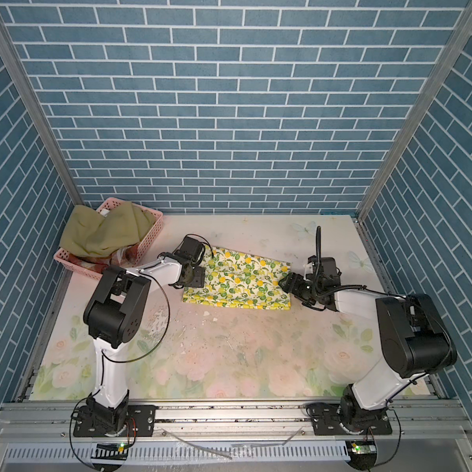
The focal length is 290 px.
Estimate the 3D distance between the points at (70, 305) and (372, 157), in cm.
118.9
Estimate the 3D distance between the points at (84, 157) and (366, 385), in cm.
110.1
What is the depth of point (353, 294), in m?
0.647
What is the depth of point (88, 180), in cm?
114.0
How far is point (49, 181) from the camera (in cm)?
102.0
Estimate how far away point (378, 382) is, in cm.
57.3
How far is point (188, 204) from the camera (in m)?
1.246
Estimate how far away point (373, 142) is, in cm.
102.9
